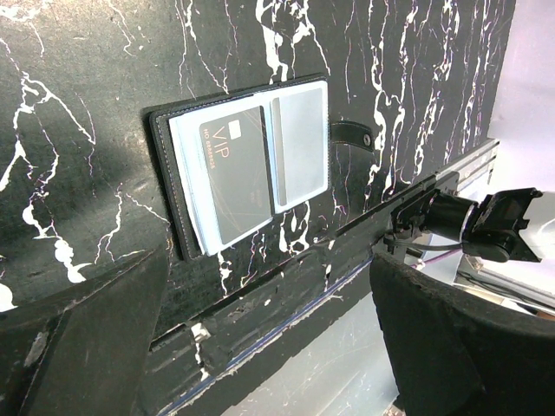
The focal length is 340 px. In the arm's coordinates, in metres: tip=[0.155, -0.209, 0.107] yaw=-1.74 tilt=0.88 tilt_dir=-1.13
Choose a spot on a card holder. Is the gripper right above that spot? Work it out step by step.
Card holder: pixel (173, 165)
Where the gripper would land: (167, 199)
Offset right in the image ≈ 0.006 m
Offset up in the image ≈ 0.021 m
Image right, in the arm's axes = (cos(yaw), sin(yaw)) = (cos(-1.74), sin(-1.74)) = (-0.168, -0.986)
Image up, in the arm's axes = (-sin(yaw), cos(yaw)) = (0.986, -0.168)
Move = offset right × image right + offset up × image up = 0.006 × (-0.168, -0.986) + 0.021 × (0.986, -0.168) = (0.020, -0.009) m
Target = tip + move = (0.155, -0.209) + (0.020, -0.009) = (0.175, -0.218) m
Length of the move = √(0.020² + (-0.009)²) = 0.022 m
Lined up (within 0.02 m)? 0.022 ≥ 0.02, so no
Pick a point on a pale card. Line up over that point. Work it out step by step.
Pale card: pixel (299, 139)
Where the gripper would land: (167, 199)
Offset right in the image ≈ 0.112 m
Offset up in the image ≈ 0.021 m
Image right, in the arm's axes = (cos(yaw), sin(yaw)) = (cos(-1.74), sin(-1.74)) = (-0.168, -0.986)
Image up, in the arm's axes = (-sin(yaw), cos(yaw)) = (0.986, -0.168)
Move = offset right × image right + offset up × image up = 0.112 × (-0.168, -0.986) + 0.021 × (0.986, -0.168) = (0.002, -0.114) m
Target = tip + move = (0.155, -0.209) + (0.002, -0.114) = (0.157, -0.323) m
Length of the move = √(0.002² + (-0.114)²) = 0.114 m
Lined up before moving (within 0.02 m)? 0.114 ≥ 0.02, so no
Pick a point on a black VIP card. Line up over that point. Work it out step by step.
Black VIP card: pixel (234, 177)
Where the gripper would land: (167, 199)
Offset right in the image ≈ 0.046 m
Offset up in the image ≈ 0.006 m
Image right, in the arm's axes = (cos(yaw), sin(yaw)) = (cos(-1.74), sin(-1.74)) = (-0.168, -0.986)
Image up, in the arm's axes = (-sin(yaw), cos(yaw)) = (0.986, -0.168)
Move = offset right × image right + offset up × image up = 0.046 × (-0.168, -0.986) + 0.006 × (0.986, -0.168) = (-0.002, -0.046) m
Target = tip + move = (0.155, -0.209) + (-0.002, -0.046) = (0.153, -0.255) m
Length of the move = √((-0.002)² + (-0.046)²) = 0.046 m
Lined up before moving (within 0.02 m)? 0.046 ≥ 0.02, so no
